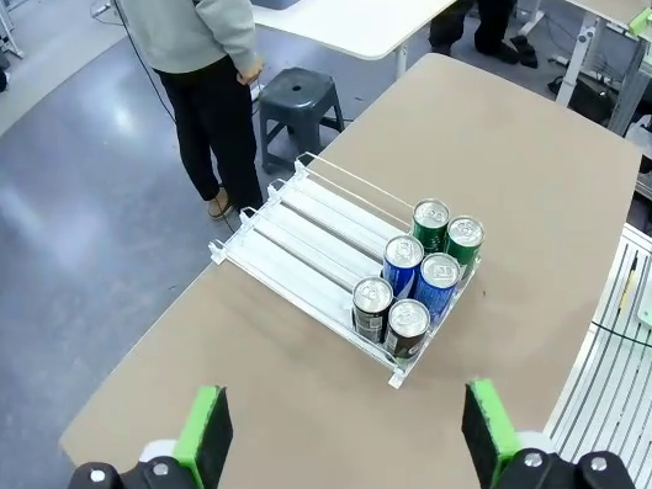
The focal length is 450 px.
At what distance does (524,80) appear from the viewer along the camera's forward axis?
2404 mm

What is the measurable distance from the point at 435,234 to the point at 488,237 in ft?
0.64

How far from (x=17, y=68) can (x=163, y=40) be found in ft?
10.59

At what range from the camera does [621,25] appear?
3.943 feet

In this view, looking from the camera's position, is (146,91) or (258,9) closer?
(258,9)

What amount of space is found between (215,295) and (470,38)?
8.854ft

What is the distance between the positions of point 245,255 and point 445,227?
33.8 cm

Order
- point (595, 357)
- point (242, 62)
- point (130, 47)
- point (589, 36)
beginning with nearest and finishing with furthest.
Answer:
point (595, 357) < point (242, 62) < point (589, 36) < point (130, 47)

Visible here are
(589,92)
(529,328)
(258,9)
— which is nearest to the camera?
(529,328)

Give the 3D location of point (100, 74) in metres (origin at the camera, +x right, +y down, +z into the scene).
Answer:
(-1.611, -1.207, 2.721)

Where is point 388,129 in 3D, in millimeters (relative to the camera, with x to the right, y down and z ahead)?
(129, -239, 898)

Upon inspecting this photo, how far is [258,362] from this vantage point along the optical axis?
0.65m

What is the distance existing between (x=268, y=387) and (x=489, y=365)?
334 millimetres

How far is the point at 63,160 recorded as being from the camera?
89.00 inches

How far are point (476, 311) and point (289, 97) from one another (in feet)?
4.35

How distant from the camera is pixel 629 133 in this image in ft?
5.68

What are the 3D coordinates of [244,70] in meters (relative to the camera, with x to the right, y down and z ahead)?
(-0.230, -0.485, 1.165)

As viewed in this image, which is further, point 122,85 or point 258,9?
point 122,85

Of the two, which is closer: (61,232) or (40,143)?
(61,232)

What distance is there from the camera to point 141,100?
247.9 centimetres

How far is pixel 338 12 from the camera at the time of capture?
120.4 centimetres

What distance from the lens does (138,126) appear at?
2.35 m

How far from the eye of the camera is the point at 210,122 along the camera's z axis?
131.1 centimetres
